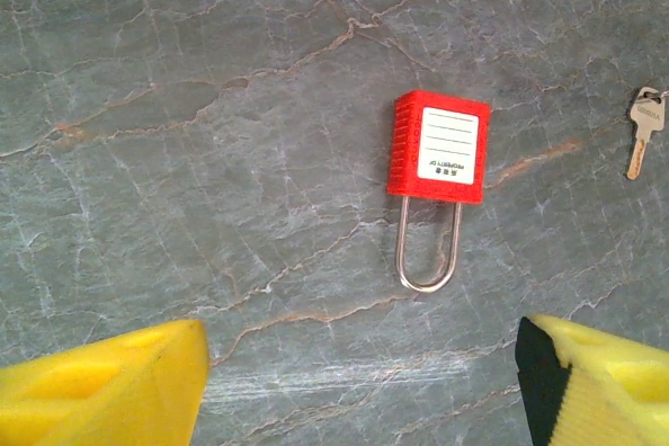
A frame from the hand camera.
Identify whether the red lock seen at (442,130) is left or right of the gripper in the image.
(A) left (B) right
(B) right
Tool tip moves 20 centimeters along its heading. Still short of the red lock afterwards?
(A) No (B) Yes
(A) No
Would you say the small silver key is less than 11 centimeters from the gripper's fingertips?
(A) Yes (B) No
(B) No
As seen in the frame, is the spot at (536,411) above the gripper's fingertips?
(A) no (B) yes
(A) no
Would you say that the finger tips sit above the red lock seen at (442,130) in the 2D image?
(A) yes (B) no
(B) no
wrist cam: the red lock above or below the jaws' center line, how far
up: 0.7 centimeters
